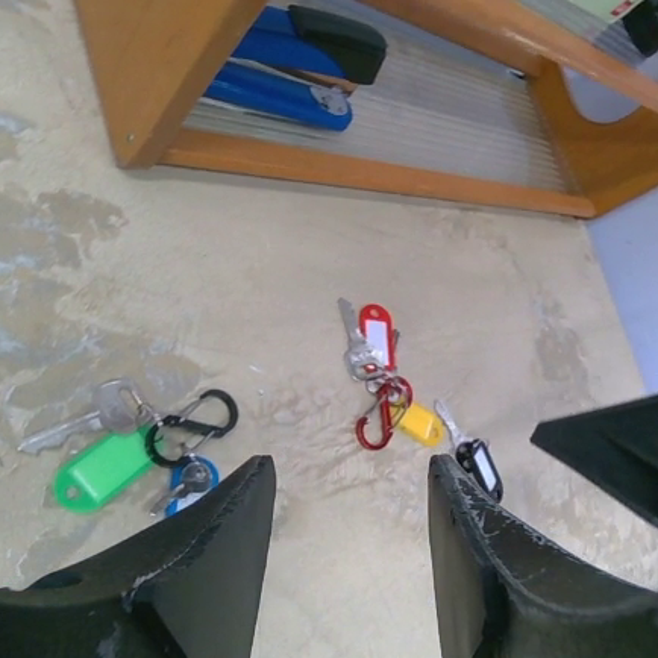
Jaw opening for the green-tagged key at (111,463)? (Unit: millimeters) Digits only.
23

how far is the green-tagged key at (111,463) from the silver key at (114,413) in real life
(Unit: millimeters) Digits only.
22

